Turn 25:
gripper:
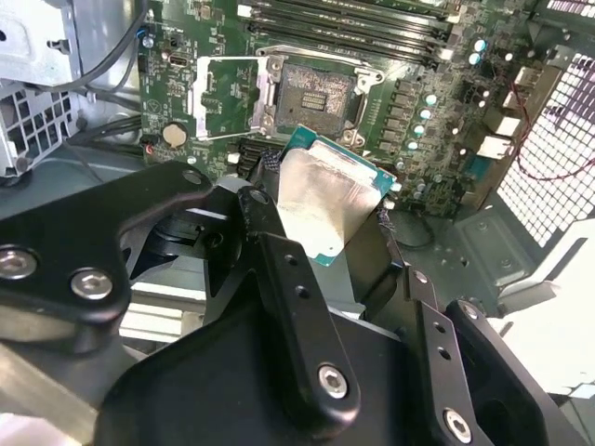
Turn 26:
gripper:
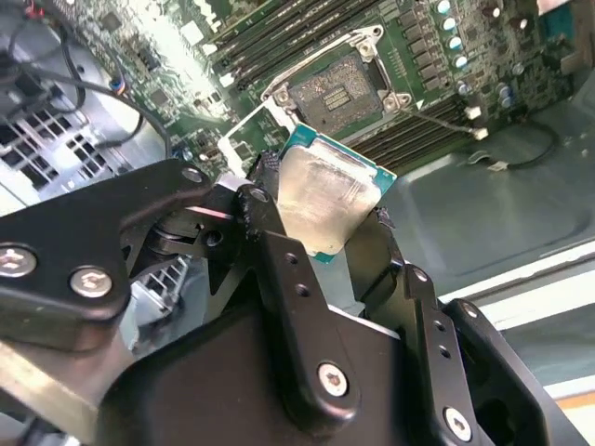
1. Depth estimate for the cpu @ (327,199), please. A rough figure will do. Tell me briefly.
0.15 m from the camera.
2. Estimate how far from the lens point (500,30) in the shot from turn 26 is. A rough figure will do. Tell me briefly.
About 0.26 m from the camera.
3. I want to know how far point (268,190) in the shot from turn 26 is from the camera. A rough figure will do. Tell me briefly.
Approximately 0.13 m.
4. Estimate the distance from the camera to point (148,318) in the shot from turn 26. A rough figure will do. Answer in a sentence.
I'd say 0.33 m.
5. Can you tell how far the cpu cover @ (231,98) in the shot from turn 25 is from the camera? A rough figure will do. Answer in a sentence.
It's roughly 0.30 m from the lens.
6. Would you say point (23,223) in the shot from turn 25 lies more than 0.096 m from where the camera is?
no
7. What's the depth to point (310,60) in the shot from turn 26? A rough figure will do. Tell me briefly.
0.27 m, roughly.
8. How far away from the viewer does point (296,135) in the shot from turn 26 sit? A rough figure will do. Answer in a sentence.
Its depth is about 0.13 m.
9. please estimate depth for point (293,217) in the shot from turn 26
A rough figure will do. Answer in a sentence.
The camera is 0.15 m from point (293,217) in the shot from turn 26.
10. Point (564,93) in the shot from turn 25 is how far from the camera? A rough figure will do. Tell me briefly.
Maybe 0.25 m.
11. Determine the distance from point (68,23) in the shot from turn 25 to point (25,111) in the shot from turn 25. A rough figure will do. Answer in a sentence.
They're about 0.09 m apart.
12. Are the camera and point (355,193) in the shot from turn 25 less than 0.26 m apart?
yes
